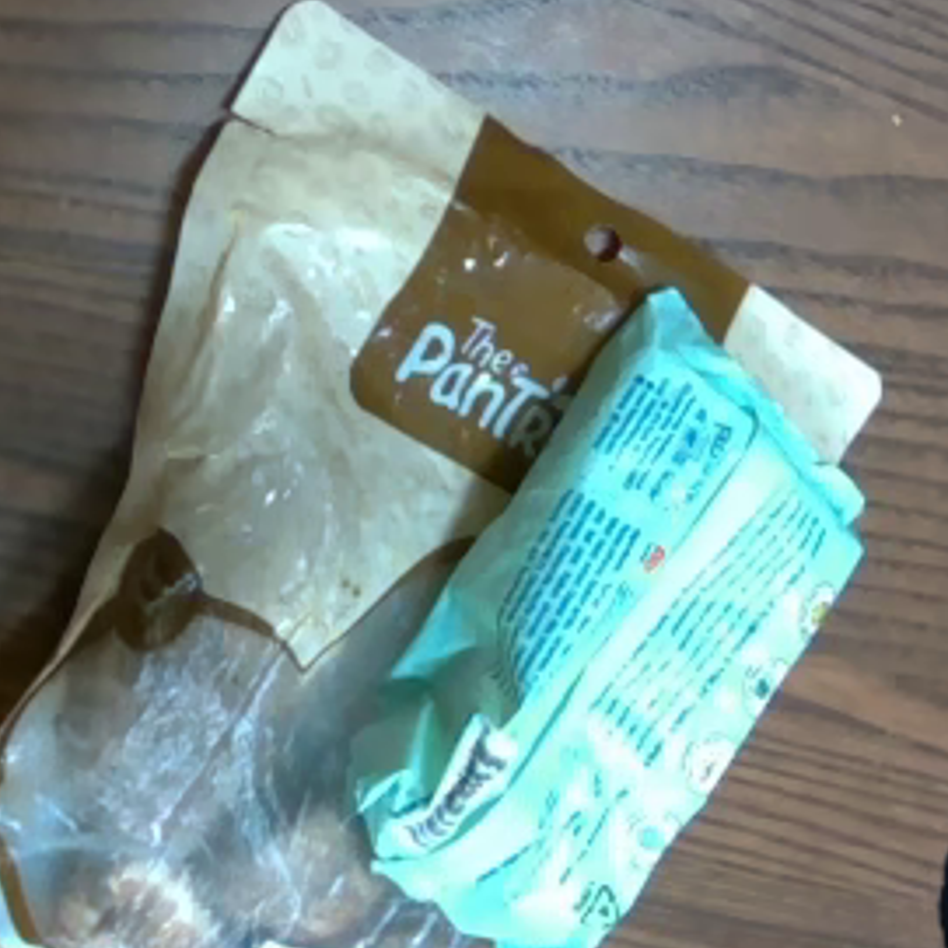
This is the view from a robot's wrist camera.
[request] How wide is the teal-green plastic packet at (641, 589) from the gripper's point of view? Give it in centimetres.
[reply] About 6.9cm, judging by the image.
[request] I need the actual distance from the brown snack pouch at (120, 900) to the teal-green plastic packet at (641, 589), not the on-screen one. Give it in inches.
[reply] It comes to 4.7in.
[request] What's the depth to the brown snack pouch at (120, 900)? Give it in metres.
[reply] The camera is 0.223m from the brown snack pouch at (120, 900).
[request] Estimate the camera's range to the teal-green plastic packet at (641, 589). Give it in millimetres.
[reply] Roughly 214mm.
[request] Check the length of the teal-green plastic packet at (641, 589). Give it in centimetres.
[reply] 11.6cm, roughly.
